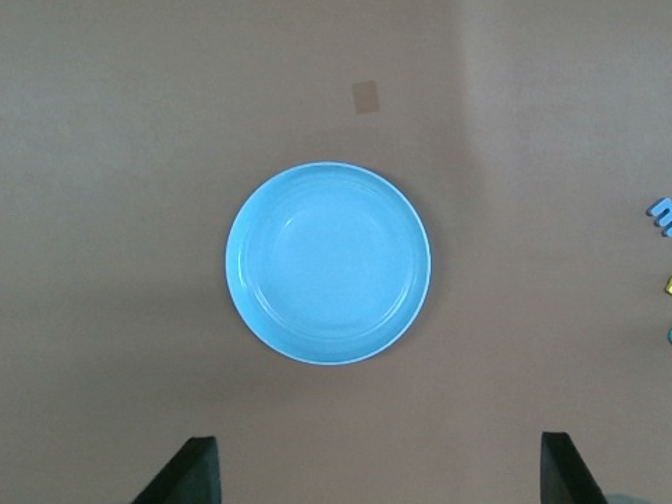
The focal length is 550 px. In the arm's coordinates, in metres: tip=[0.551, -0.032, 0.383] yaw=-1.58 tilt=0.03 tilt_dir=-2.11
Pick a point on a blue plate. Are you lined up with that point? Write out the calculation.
Blue plate: at (326, 250)
Spot straight below the gripper: (398, 263)
Offset right in the picture ≈ -0.072 m
Offset up in the picture ≈ 0.013 m
Picture right, in the arm's axes = (cos(yaw), sin(yaw)) = (cos(-1.58), sin(-1.58)) = (-0.009, -1.000)
Picture up, in the arm's axes = (-sin(yaw), cos(yaw)) = (1.000, -0.009)
Move = offset right · picture right + offset up · picture up = -0.072 · (-0.009, -1.000) + 0.013 · (1.000, -0.009) = (0.014, 0.072) m
New position = tip + move = (0.551, -0.032) + (0.014, 0.072) = (0.565, 0.040) m
Distance to move = √(0.014² + 0.072²) = 0.073 m
Lined up (within 0.02 m)? 0.073 ≥ 0.02, so no
